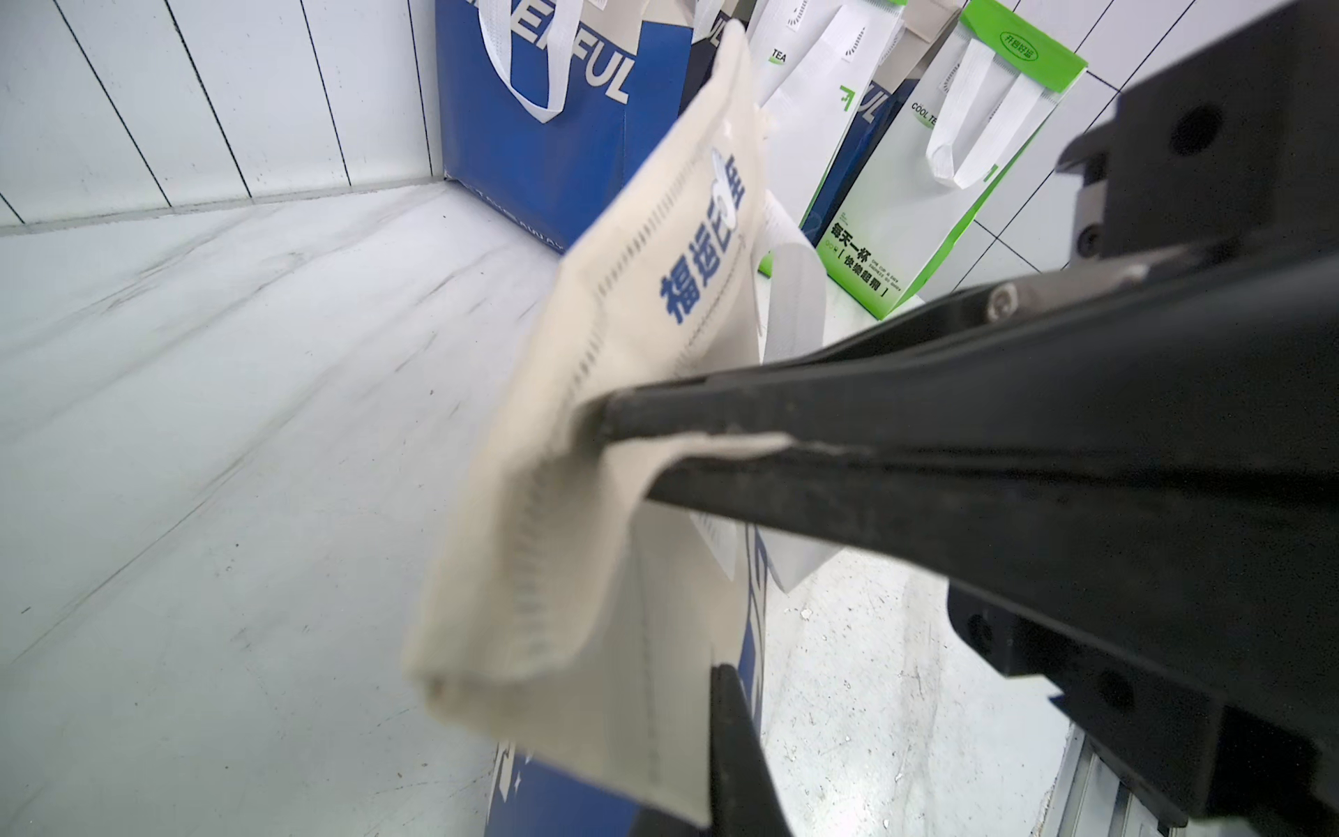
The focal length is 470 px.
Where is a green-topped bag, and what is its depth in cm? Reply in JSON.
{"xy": [1001, 74], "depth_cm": 42.3}
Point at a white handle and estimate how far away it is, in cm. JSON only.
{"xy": [560, 47], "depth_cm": 34.8}
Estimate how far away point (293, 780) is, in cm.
20.7
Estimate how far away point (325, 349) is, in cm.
32.5
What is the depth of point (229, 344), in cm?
30.5
